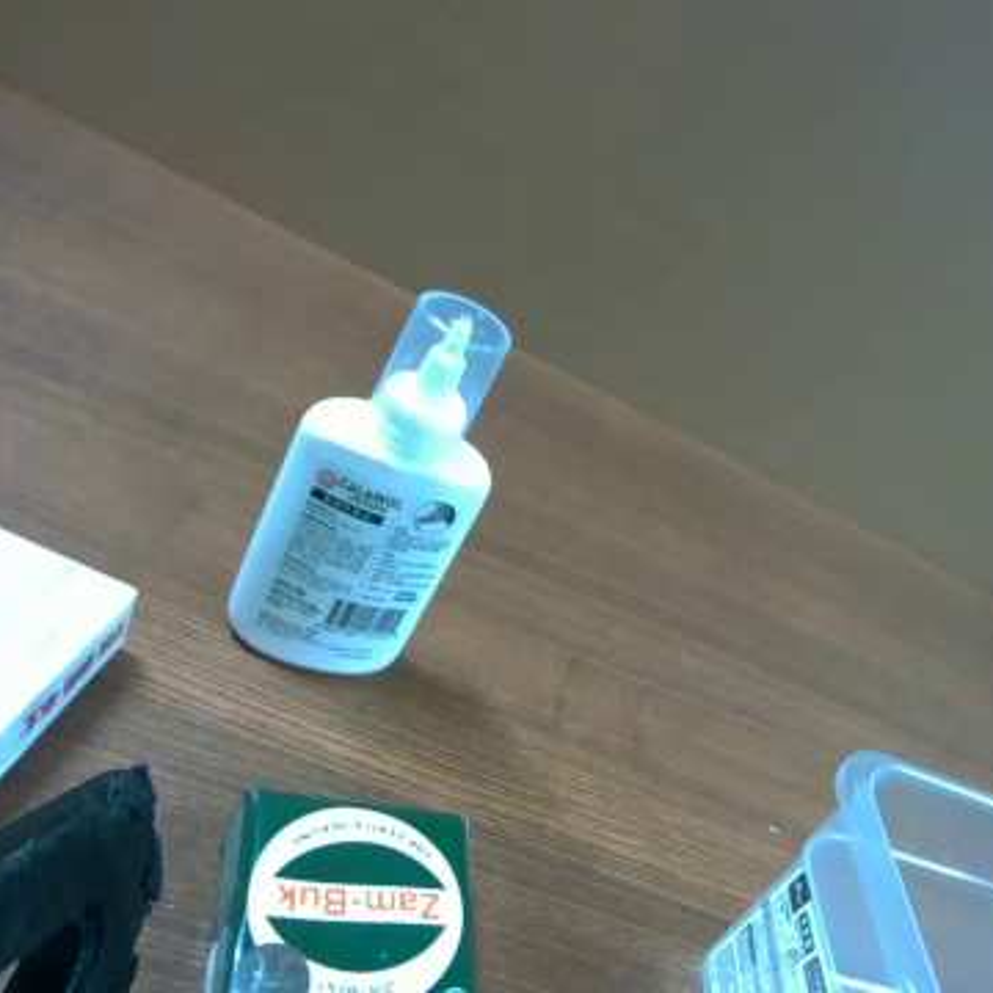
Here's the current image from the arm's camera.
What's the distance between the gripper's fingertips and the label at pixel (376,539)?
199 mm.
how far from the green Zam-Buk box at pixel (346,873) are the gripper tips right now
167 mm.
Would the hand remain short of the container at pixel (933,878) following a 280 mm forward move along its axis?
No.
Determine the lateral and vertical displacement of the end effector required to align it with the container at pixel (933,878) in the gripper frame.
100 mm right, 144 mm down.
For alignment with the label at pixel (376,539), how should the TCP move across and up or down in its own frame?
69 mm left, 63 mm down.
